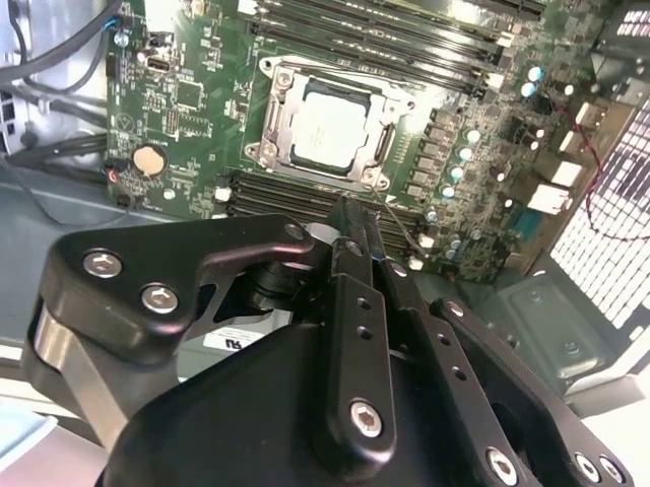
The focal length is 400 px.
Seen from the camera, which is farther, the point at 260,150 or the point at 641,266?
the point at 260,150

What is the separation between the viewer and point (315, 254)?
0.393ft

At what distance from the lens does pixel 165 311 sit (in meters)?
0.068

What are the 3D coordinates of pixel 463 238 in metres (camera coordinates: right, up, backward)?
(0.109, 0.002, -0.312)

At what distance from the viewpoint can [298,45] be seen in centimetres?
24.3

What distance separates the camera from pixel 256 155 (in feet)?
0.912

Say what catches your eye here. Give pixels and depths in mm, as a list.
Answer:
- cpu [331, 128]: 261 mm

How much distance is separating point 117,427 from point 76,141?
0.279m

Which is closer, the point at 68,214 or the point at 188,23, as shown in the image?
the point at 188,23

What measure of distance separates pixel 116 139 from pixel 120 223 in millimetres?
58

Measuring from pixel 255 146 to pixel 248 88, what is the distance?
0.038m

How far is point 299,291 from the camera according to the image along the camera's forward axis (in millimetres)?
114

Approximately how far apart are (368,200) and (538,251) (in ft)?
0.414

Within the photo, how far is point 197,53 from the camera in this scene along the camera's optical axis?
0.246 m

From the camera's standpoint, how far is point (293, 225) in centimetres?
11.7

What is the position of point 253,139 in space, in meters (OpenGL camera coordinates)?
(-0.048, 0.069, -0.273)

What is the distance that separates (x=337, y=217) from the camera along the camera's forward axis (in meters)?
0.155

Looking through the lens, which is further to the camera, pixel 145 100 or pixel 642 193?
pixel 145 100
